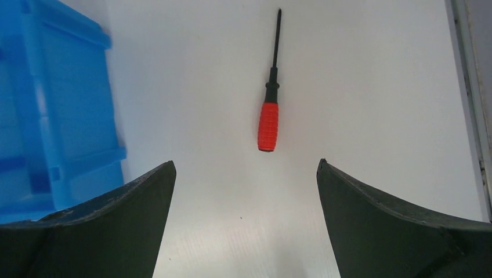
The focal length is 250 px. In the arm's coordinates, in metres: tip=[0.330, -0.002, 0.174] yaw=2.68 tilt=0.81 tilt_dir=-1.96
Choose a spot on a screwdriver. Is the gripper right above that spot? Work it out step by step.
Screwdriver: pixel (268, 115)
Spot straight below the gripper: (255, 141)
Error right in the picture ~ 0.017 m
Error up in the picture ~ 0.032 m
Picture right, in the arm's axes = (cos(yaw), sin(yaw)) = (cos(2.68), sin(2.68)) = (-0.895, 0.445)
Picture up, in the arm's axes = (-sin(yaw), cos(yaw)) = (-0.445, -0.895)
Move = error right * picture right + error up * picture up = 0.017 * (-0.895, 0.445) + 0.032 * (-0.445, -0.895) = (-0.029, -0.021) m
New position = tip + move = (0.330, -0.002) + (-0.029, -0.021) = (0.301, -0.023) m
Length of the move = sqrt((-0.029)**2 + (-0.021)**2) = 0.036 m
Lined up (within 0.02 m)? 0.036 >= 0.02, so no
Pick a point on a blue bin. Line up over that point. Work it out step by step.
Blue bin: pixel (62, 153)
Spot straight below the gripper: (255, 141)
Error right in the picture ~ -0.162 m
Error up in the picture ~ -0.001 m
Picture right, in the arm's axes = (cos(yaw), sin(yaw)) = (cos(2.68), sin(2.68)) = (-0.895, 0.445)
Picture up, in the arm's axes = (-sin(yaw), cos(yaw)) = (-0.445, -0.895)
Move = error right * picture right + error up * picture up = -0.162 * (-0.895, 0.445) + (-0.001) * (-0.445, -0.895) = (0.145, -0.071) m
New position = tip + move = (0.330, -0.002) + (0.145, -0.071) = (0.475, -0.073) m
Length of the move = sqrt(0.145**2 + (-0.071)**2) = 0.161 m
Already lined up (within 0.02 m)? 0.161 >= 0.02, so no
